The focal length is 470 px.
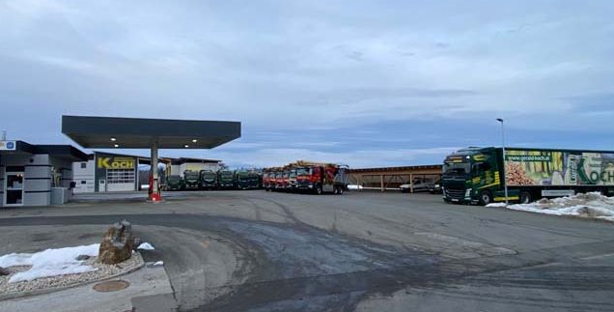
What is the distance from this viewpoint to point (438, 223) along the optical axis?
64.2 feet

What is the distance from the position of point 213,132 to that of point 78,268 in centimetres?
2047

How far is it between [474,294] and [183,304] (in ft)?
16.5

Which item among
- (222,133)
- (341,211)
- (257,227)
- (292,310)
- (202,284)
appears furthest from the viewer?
(222,133)

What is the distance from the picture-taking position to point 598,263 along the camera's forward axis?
12.2 meters

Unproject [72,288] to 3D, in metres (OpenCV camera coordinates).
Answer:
(-4.55, 2.58, 8.75)

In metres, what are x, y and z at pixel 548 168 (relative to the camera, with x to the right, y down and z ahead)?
(15.80, 0.80, 33.40)

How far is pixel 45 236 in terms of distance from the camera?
1454 cm

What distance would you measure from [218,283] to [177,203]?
67.6 ft

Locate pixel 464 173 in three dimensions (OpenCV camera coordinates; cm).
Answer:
(1009, 111, 3217)

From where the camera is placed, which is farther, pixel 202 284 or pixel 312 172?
pixel 312 172

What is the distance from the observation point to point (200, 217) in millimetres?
20105

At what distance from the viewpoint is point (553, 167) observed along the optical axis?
110ft

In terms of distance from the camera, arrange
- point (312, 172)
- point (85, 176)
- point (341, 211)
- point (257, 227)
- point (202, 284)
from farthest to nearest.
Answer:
1. point (85, 176)
2. point (312, 172)
3. point (341, 211)
4. point (257, 227)
5. point (202, 284)

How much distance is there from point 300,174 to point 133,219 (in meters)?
26.5

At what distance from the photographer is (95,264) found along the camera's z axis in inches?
415

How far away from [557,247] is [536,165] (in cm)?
1959

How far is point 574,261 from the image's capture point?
12.5 m

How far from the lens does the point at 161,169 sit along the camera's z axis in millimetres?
67262

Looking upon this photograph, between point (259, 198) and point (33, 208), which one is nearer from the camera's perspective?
point (33, 208)

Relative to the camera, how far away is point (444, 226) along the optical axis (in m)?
18.7

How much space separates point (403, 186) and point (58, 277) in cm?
4811
